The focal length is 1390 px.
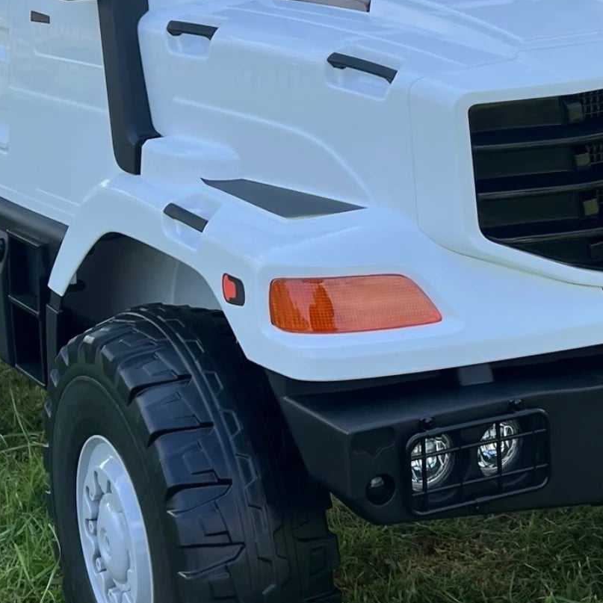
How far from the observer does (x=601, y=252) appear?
8.81 ft

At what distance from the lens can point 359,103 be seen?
105 inches

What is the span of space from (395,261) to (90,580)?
106cm

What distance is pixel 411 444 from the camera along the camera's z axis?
97.2 inches

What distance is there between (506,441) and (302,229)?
54 centimetres

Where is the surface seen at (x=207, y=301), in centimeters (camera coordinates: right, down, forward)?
(-22, 0, 329)

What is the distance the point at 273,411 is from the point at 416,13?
0.88m

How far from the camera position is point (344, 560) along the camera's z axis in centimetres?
367

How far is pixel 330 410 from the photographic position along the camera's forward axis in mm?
2523

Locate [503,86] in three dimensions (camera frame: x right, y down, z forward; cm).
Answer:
(37, -39, 251)

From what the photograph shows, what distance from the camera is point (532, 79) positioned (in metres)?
2.53

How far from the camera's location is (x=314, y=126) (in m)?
2.79

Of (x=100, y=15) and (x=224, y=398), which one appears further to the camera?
(x=100, y=15)

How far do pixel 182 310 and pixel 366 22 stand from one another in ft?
2.36

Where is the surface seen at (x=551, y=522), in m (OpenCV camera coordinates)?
(0.68, 0.59, 3.79)

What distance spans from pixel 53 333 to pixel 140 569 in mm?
795

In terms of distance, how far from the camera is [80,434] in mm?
3039

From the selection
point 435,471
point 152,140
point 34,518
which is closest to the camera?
point 435,471

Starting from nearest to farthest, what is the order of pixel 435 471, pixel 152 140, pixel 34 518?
pixel 435 471 < pixel 152 140 < pixel 34 518

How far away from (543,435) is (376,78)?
739 mm

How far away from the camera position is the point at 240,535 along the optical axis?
2.67 meters

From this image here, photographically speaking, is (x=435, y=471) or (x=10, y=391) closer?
(x=435, y=471)
